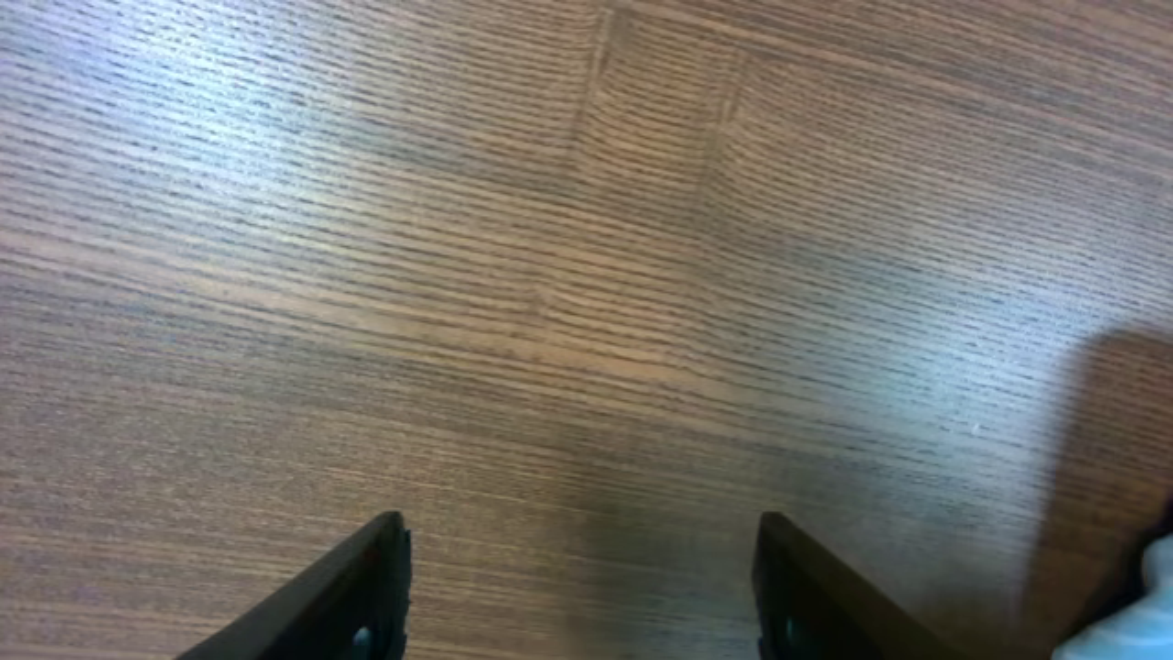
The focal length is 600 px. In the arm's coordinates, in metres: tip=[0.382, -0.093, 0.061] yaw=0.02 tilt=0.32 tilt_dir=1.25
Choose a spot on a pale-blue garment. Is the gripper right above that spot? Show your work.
Pale-blue garment: at (1126, 629)
Spot straight below the gripper: (556, 411)
Error right in the picture ≈ 0.186 m
Error up in the picture ≈ -0.076 m
Picture right, in the arm's axes = (cos(yaw), sin(yaw)) = (cos(0.02), sin(0.02)) = (1.000, 0.020)
Picture up, in the arm's axes = (-sin(yaw), cos(yaw)) = (-0.020, 1.000)
Move = error right × picture right + error up × picture up = 0.186 × (1.000, 0.020) + (-0.076) × (-0.020, 1.000) = (0.188, -0.072) m
New position = tip + move = (0.382, -0.093) + (0.188, -0.072) = (0.570, -0.165) m
Length of the move = √(0.188² + (-0.072)²) = 0.201 m
Lined up (within 0.02 m)? 0.201 ≥ 0.02, so no
